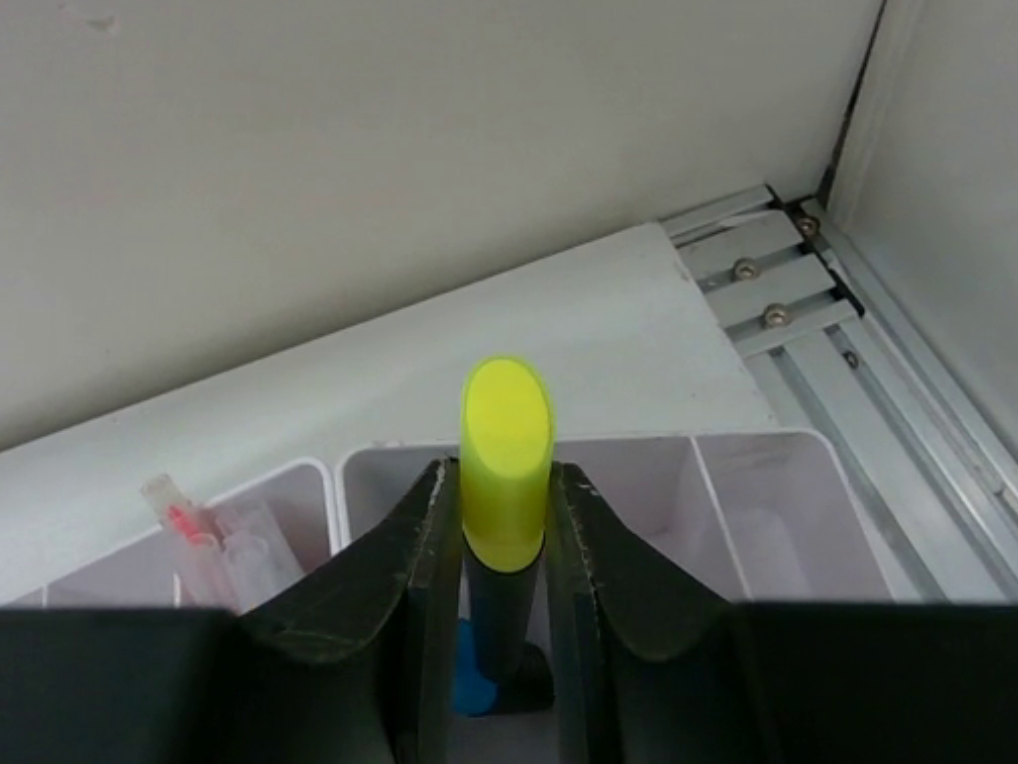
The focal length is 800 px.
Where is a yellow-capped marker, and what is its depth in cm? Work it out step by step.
Pixel: (505, 423)
Edges: (461, 464), (550, 464)
Size in pixels = 550 - 461 = 89 px
Actual size: about 1.4 cm
Depth = focal length * actual size / size in pixels = 800 * 1.4 / 89 = 12.6 cm
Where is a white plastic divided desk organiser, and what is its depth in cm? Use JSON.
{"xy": [748, 508], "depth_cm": 30.7}
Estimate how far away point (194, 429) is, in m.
0.354
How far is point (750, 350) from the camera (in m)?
0.370
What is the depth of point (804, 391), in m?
0.361
